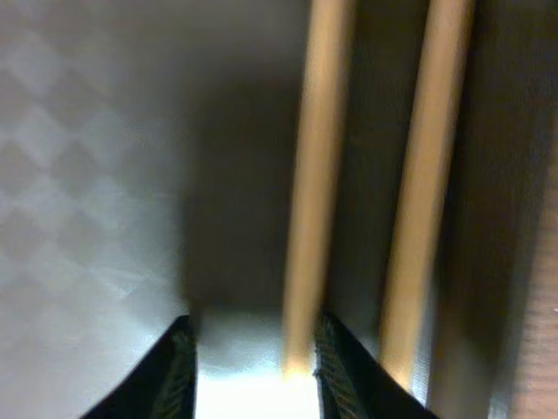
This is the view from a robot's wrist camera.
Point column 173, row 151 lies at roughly 9.0 centimeters from the camera.
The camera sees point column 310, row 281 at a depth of 8.9 centimeters.
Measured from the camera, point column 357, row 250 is 9.1 centimeters away.
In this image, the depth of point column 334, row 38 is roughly 7.9 centimeters.
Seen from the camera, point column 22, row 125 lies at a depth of 9.0 centimeters.
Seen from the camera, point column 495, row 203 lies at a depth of 8.9 centimeters.
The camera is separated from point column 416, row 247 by 8.5 centimeters.
